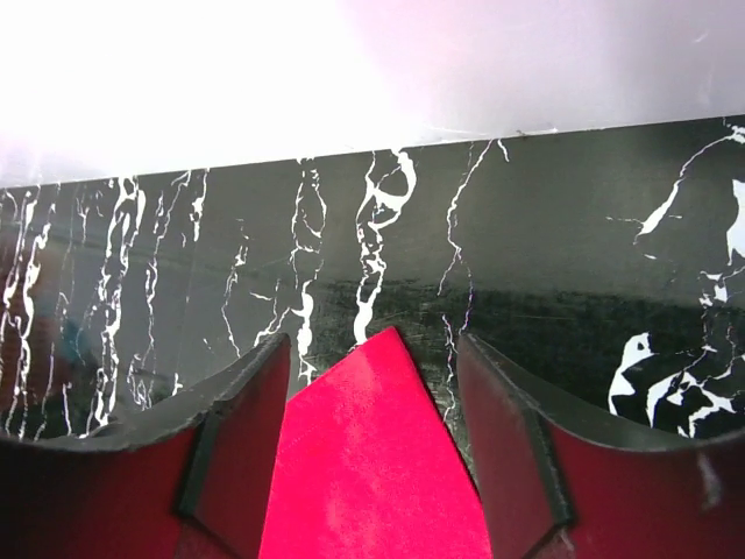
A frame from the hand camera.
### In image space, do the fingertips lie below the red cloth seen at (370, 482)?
No.

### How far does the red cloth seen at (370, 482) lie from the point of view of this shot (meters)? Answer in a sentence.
The camera sees the red cloth at a depth of 0.189 m.

